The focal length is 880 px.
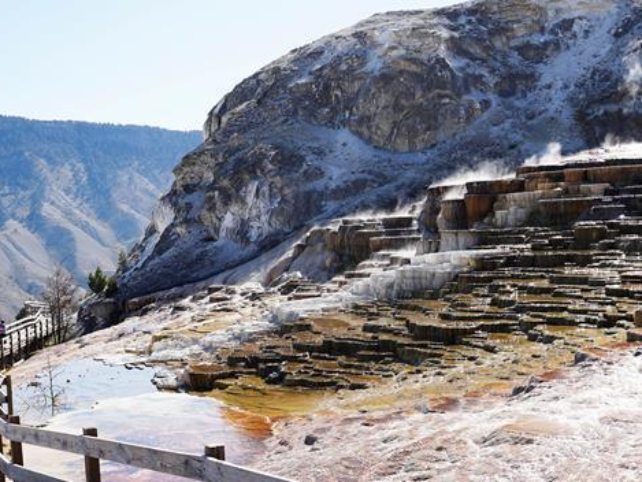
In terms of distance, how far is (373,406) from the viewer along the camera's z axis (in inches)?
534

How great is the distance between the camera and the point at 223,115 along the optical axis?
194 feet

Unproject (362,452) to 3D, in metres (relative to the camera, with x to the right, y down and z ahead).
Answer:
(0.47, 2.44, 10.05)

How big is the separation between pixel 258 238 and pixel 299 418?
3179 centimetres

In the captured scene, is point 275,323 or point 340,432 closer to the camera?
point 340,432

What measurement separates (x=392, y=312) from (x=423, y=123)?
101 ft

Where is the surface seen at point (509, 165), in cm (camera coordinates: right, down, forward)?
(984, -395, 4666)

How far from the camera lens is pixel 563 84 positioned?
176ft

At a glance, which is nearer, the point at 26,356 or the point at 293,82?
the point at 26,356

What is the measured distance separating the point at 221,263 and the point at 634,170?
73.5 ft

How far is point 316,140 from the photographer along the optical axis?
167 ft

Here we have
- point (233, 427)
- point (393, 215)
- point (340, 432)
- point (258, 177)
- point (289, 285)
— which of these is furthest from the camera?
point (258, 177)

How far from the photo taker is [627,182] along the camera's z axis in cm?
2919

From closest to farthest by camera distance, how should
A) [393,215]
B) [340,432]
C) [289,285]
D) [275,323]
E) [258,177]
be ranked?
1. [340,432]
2. [275,323]
3. [289,285]
4. [393,215]
5. [258,177]

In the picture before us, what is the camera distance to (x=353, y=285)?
2551 cm

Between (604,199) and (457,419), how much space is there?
17.7m

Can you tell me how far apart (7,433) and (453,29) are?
52.6 metres

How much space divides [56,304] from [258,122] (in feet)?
59.0

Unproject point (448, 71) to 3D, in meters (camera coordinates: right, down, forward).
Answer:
(7.54, -10.05, 53.23)

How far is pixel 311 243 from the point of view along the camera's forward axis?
116 ft

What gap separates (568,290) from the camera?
62.0 ft

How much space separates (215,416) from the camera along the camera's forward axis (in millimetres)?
15184

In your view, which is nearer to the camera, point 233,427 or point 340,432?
point 340,432
